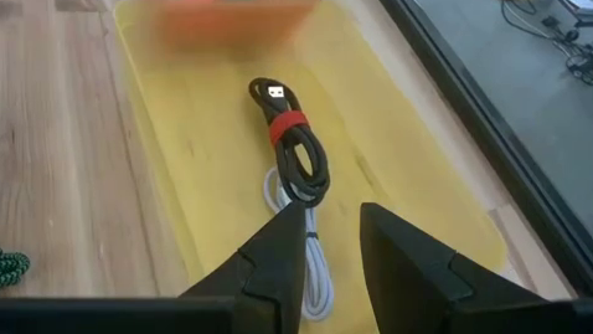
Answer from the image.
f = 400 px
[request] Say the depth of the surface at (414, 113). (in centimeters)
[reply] 30.7
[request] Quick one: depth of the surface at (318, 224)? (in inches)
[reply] 11.9
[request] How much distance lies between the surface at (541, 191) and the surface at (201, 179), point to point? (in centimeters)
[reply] 31.2
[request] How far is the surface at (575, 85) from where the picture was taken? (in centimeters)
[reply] 235.3
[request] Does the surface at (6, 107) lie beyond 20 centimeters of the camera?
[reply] yep
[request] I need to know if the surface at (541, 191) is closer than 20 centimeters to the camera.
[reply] nope
